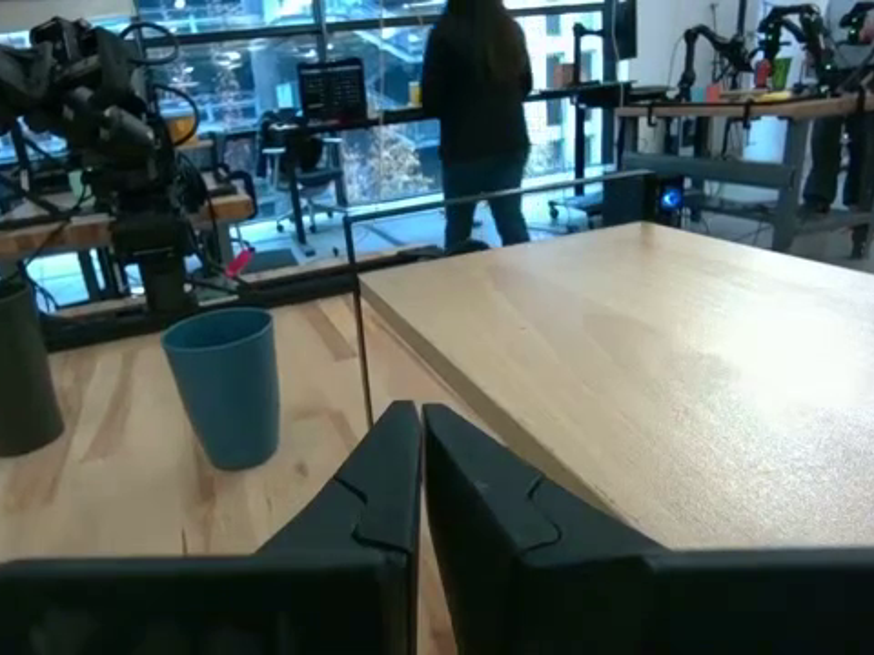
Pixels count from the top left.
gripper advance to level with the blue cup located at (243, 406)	10.5 in.
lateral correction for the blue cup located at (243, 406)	Left.
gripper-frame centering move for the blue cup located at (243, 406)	Left: 4.0 in; down: 5.5 in.
